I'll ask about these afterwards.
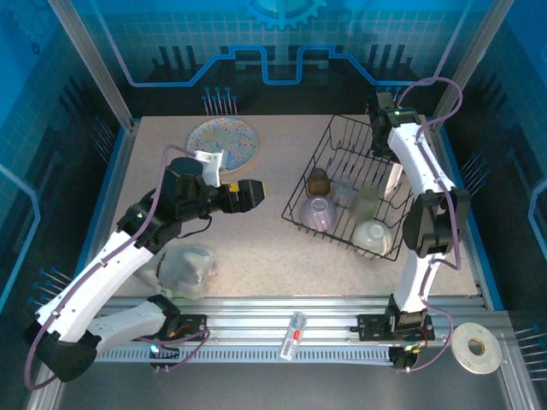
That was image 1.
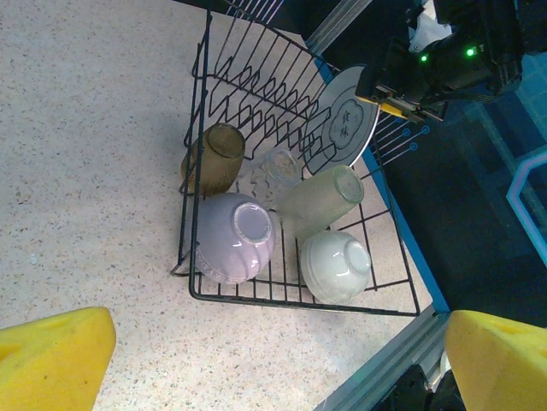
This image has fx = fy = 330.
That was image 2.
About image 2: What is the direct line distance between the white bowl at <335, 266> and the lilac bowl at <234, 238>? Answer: 163 mm.
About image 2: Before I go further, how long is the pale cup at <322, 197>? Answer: 128 mm.
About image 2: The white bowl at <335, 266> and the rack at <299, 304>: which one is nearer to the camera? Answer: The rack.
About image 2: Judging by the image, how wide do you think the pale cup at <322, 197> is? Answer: 71 mm.
